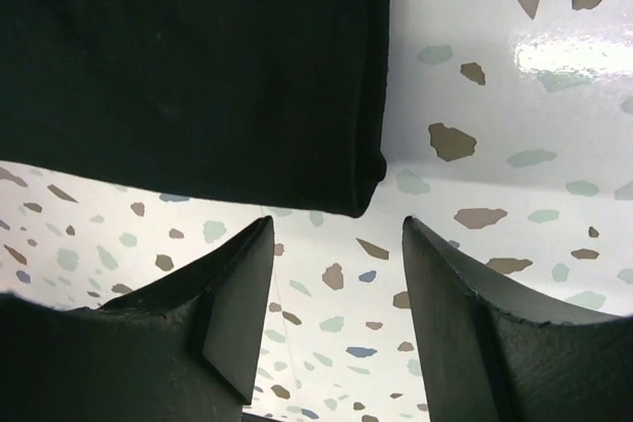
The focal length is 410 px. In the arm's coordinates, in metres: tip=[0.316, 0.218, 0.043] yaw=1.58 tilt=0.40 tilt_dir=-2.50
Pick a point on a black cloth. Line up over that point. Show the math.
Black cloth: pixel (204, 60)
Going straight down, the gripper lands at: (348, 200)
Gap right in the picture ≈ -0.056 m
Gap up in the picture ≈ 0.053 m
Picture right, in the arm's axes = (cos(yaw), sin(yaw)) = (cos(1.58), sin(1.58)) = (-0.009, 1.000)
Picture up, in the arm's axes = (-sin(yaw), cos(yaw)) = (-1.000, -0.009)
Move = gap right * picture right + gap up * picture up = -0.056 * (-0.009, 1.000) + 0.053 * (-1.000, -0.009) = (-0.052, -0.056) m
Target = tip + move = (0.316, 0.218) + (-0.052, -0.056) = (0.264, 0.162) m
Distance to move = sqrt((-0.052)^2 + (-0.056)^2) = 0.076 m
Lined up before moving (within 0.02 m)? 0.076 >= 0.02, so no
